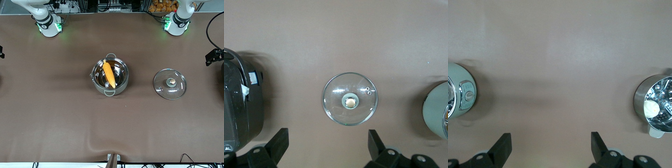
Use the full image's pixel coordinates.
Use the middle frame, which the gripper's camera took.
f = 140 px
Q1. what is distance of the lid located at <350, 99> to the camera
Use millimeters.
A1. around 541 mm

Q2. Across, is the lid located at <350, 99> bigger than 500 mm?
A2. nope

